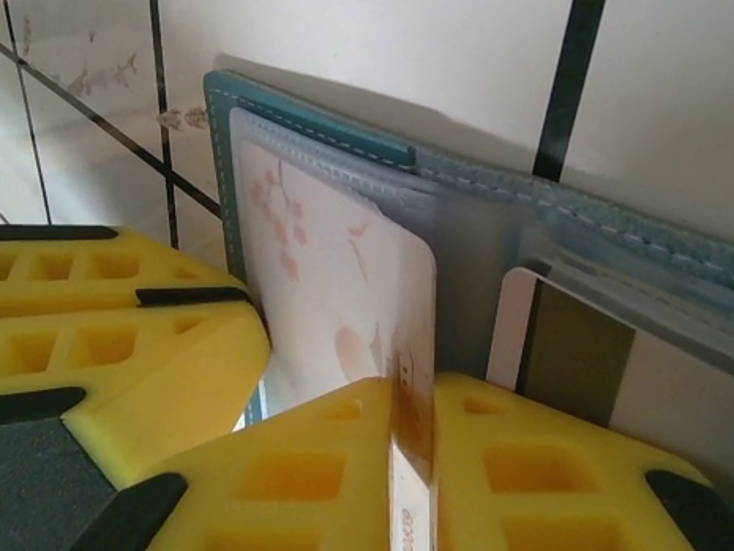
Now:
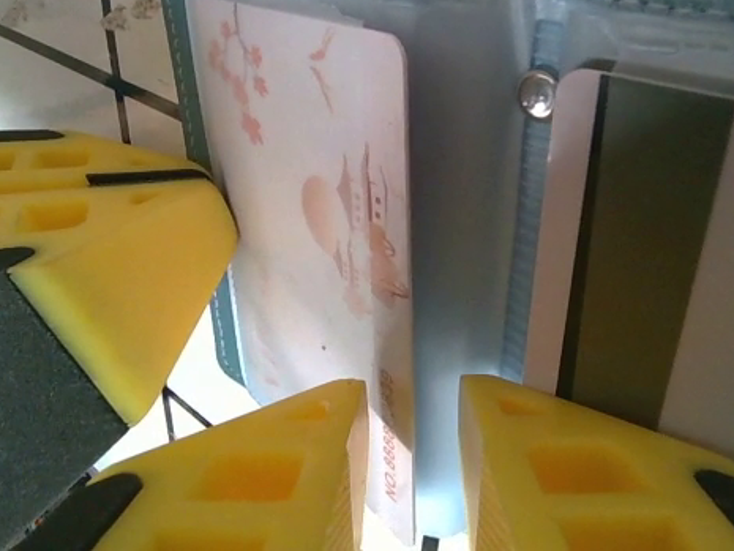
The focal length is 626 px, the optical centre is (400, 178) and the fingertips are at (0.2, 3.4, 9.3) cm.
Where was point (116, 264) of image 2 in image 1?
[154, 392]
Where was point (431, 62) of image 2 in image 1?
[451, 257]
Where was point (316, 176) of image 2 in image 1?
[350, 328]
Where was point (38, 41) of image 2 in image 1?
[99, 116]
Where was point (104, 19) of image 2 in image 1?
[160, 116]
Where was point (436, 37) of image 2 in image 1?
[457, 236]
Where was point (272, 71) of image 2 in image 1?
[312, 228]
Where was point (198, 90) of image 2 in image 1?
[238, 216]
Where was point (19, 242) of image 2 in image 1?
[73, 380]
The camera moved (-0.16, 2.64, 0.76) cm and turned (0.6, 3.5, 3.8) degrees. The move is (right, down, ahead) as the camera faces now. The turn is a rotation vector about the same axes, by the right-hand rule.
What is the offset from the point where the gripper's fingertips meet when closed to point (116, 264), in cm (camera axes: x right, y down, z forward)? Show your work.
Same point in image 1: (154, 392)
Lens distortion: small
Corrected for the turn = (154, 392) rotated by (-0.6, -3.5, -3.8) degrees = (123, 423)
Shift in y = 423 - 264 = 159 px
Pixels from centre = 423 - 178 = 245 px
Depth = (focal length * move down - pixels from centre * move ahead) / shift = (626 * 2.64 - 245 * 0.76) / 159 = (1652.64 - 186.2) / 159 = 1466.44 / 159 = 9.2 cm
Right of the camera = (x - centre x) * depth / focal length = (116 - 400) * 9.2 / 626 = -4.2 cm
Down from the camera = (y - centre y) * depth / focal length = (264 - 178) * 9.2 / 626 = 1.3 cm
Offset = (right, down, depth) - fingertips = (-4.2, 1.3, 9.2) - (0.2, 3.4, 9.3) = (-4.4, -2.1, -0.1) cm
Is that point where the fingertips would close? no
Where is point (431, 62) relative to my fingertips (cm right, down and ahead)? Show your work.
Same point in image 1: (451, 257)
Lens distortion: small
Corrected for the turn = (451, 257) rotated by (-0.6, -3.5, -3.8) degrees = (418, 261)
Shift in y = 261 - 62 = 199 px
Pixels from centre = 261 - 178 = 83 px
Depth = (focal length * move down - pixels from centre * move ahead) / shift = (626 * 2.64 - 83 * 0.76) / 199 = (1652.64 - 63.08) / 199 = 1589.56 / 199 = 8.0 cm
Right of the camera = (x - centre x) * depth / focal length = (431 - 400) * 8.0 / 626 = 0.4 cm
Down from the camera = (y - centre y) * depth / focal length = (62 - 178) * 8.0 / 626 = -1.5 cm
Offset = (right, down, depth) - fingertips = (0.4, -1.5, 8.0) - (0.2, 3.4, 9.3) = (0.2, -4.9, -1.3) cm
Is that point where the fingertips would close? no
